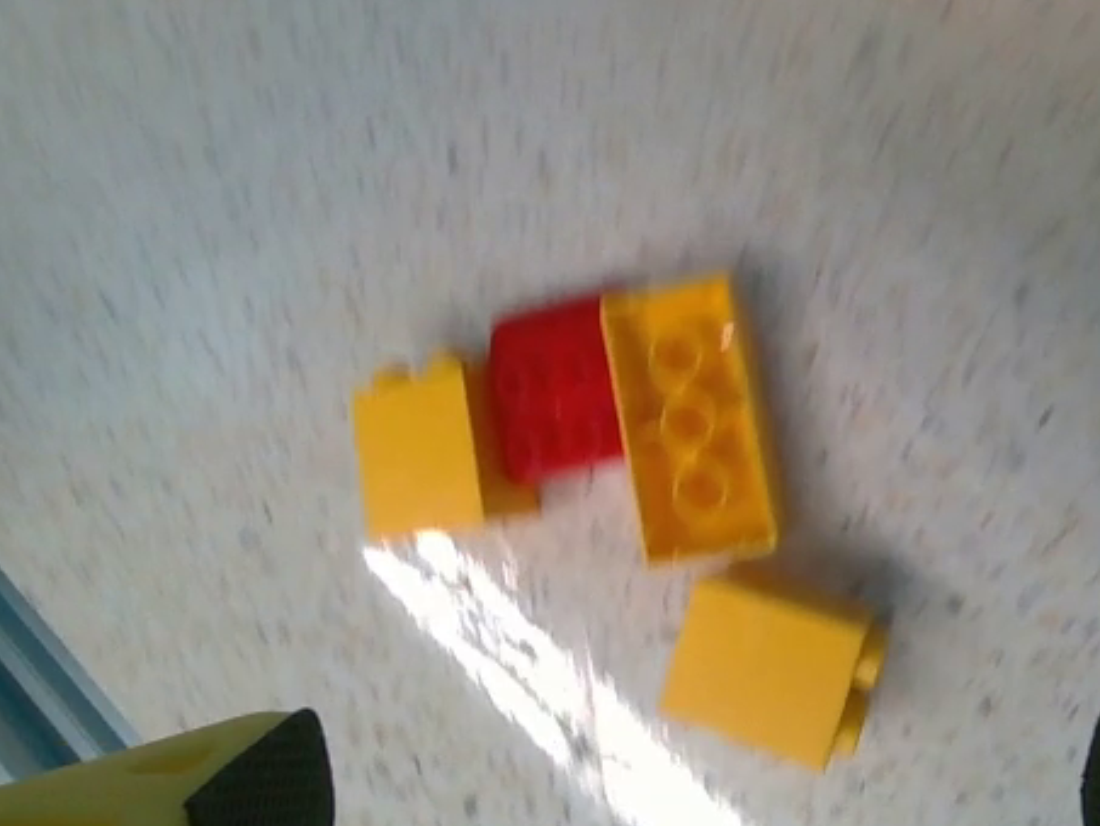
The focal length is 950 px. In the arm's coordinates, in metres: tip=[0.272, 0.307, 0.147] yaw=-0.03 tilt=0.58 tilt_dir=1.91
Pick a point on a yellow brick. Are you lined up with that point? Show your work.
Yellow brick: at (778, 662)
Going straight down, the gripper lands at: (827, 607)
Error right in the picture ≈ -0.010 m
Error up in the picture ≈ -0.011 m
Picture right, in the arm's axes = (cos(yaw), sin(yaw)) = (cos(-0.03), sin(-0.03)) = (1.000, -0.030)
Picture up, in the arm's axes = (-sin(yaw), cos(yaw)) = (0.030, 1.000)
Move = error right * picture right + error up * picture up = -0.010 * (1.000, -0.030) + (-0.011) * (0.030, 1.000) = (-0.010, -0.011) m
Goal = tip + move = (0.272, 0.307) + (-0.010, -0.011) = (0.262, 0.296) m
Distance to move = sqrt((-0.010)^2 + (-0.011)^2) = 0.015 m
Lined up (within 0.02 m)? 0.015 < 0.02, so yes
